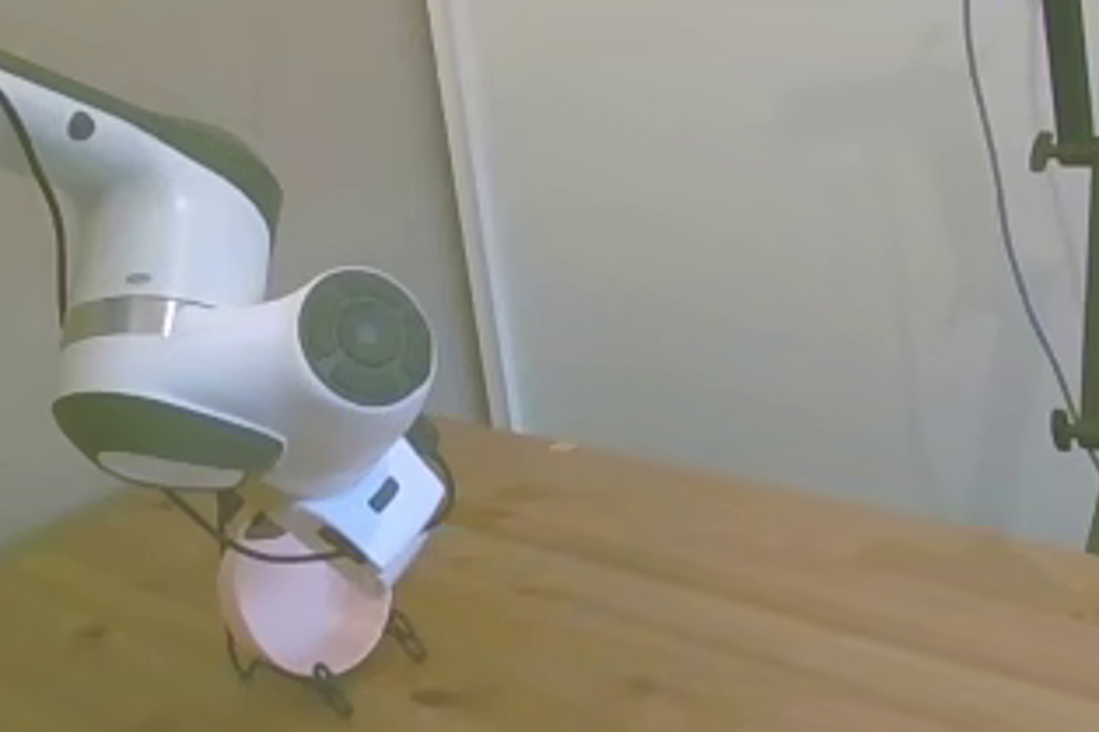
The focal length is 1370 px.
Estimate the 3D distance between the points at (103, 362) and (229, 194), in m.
0.106
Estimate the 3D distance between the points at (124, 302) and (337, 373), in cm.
10.8
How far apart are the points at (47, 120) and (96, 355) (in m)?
0.109
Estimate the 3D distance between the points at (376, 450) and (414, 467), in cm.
10.6
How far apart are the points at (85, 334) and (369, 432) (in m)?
0.140
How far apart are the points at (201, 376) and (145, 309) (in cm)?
4.3
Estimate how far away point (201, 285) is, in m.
0.658
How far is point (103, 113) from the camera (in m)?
0.648
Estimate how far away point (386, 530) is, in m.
0.763
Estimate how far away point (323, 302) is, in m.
0.638
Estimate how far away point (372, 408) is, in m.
0.638
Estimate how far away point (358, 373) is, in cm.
63.3
